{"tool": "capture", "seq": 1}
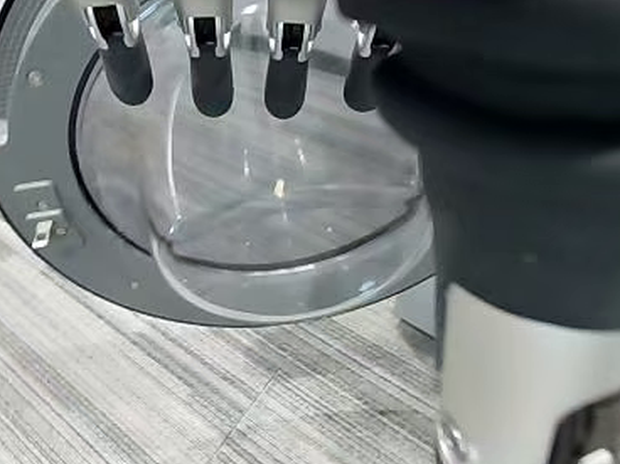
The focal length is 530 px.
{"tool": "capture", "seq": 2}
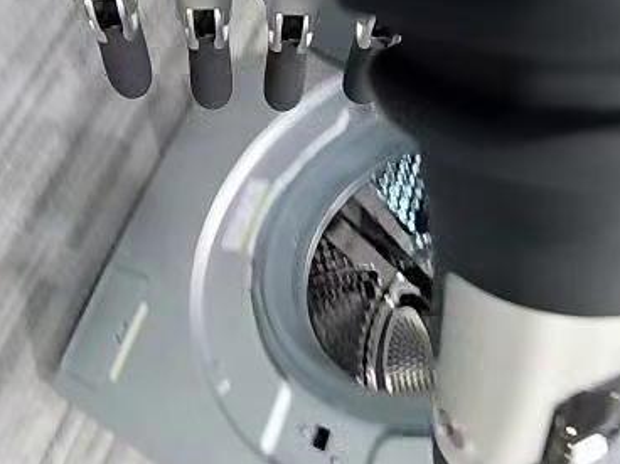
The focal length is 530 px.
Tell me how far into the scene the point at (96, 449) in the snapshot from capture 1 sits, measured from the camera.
26.7 inches
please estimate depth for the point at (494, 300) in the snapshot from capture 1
3.0 inches
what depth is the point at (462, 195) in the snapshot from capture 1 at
2.8 inches
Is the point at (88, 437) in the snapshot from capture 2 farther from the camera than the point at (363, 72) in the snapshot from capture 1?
yes
